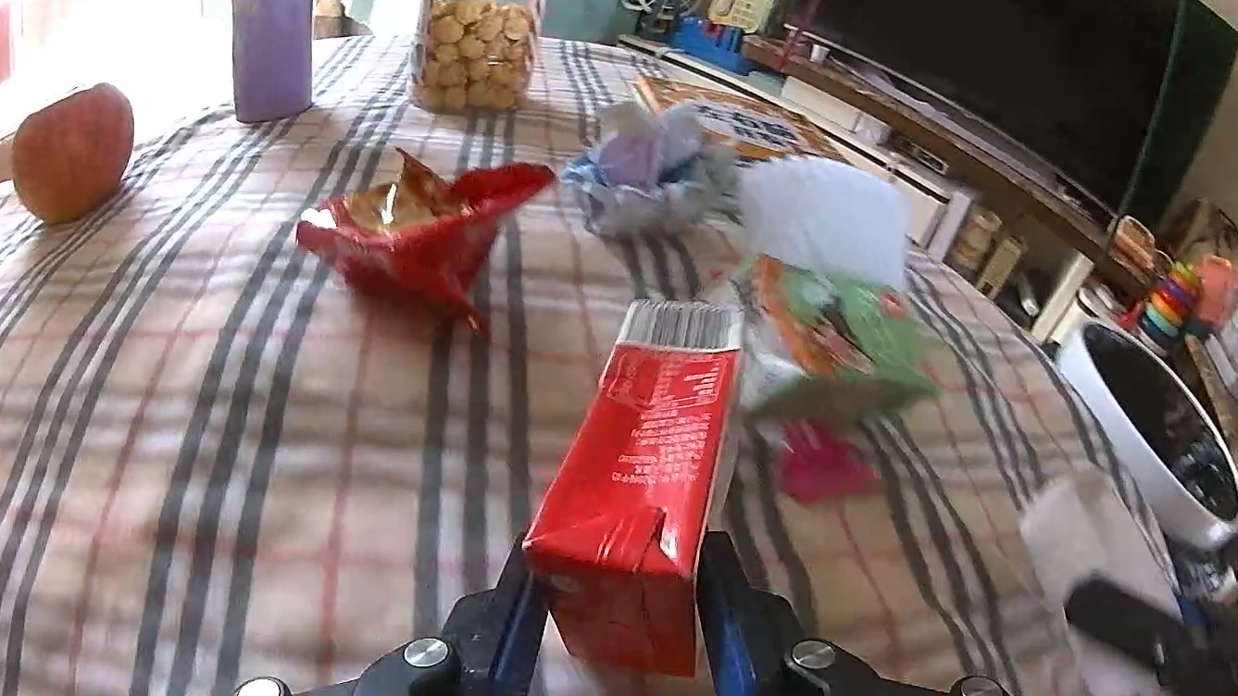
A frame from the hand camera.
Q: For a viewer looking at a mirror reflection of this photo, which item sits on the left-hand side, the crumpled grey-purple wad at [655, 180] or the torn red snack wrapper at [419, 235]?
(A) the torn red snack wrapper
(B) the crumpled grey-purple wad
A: B
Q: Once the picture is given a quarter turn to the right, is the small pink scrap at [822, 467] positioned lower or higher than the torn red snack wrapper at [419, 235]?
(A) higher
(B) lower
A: B
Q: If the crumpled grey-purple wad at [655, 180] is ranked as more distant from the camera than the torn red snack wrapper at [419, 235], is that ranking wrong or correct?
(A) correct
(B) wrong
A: A
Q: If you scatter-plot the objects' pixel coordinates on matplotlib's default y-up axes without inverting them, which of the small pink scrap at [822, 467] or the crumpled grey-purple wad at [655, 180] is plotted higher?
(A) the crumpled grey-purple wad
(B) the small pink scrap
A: B
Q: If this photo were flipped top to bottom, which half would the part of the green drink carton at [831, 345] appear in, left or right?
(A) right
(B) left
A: A
